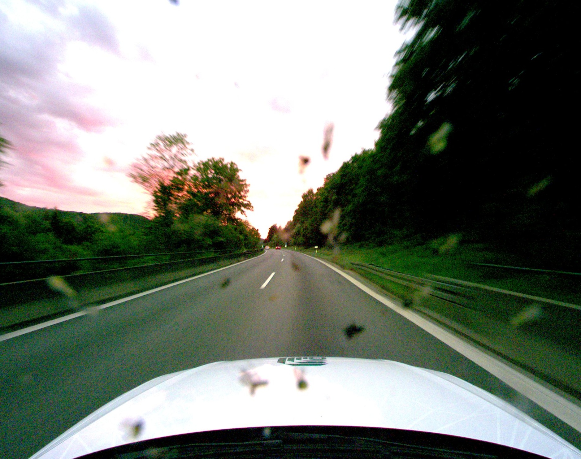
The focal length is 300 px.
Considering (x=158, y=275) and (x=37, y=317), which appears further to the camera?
(x=158, y=275)

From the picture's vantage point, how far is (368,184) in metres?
29.3

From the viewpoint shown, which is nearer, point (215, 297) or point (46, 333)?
point (46, 333)

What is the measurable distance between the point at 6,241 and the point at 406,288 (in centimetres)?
4705

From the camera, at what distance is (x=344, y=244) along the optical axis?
45400 mm

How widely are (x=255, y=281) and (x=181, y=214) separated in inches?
1073

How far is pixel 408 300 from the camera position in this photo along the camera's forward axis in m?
7.60

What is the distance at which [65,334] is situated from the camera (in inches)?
211

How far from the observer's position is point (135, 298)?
904 centimetres

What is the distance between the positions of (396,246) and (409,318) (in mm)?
16828

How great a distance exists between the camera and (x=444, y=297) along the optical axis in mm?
5885

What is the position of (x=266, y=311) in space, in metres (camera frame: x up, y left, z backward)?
(-1.92, 0.55, -7.03)

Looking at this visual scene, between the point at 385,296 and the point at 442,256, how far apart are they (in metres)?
8.47

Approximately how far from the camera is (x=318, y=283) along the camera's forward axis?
39.5 ft

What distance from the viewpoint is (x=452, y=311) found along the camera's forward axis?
5.53 m

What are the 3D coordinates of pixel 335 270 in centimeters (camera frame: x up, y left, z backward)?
(-247, -281, -1844)

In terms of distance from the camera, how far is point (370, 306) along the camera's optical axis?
7.47 metres

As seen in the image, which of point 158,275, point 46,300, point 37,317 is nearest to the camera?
point 37,317

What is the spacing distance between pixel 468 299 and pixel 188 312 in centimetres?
587

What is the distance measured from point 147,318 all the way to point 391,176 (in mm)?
25732

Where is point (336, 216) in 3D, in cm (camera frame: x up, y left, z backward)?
(218, -807, -5256)

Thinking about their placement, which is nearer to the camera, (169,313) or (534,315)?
(534,315)

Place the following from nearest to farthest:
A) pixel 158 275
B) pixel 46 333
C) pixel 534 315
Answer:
pixel 534 315 → pixel 46 333 → pixel 158 275
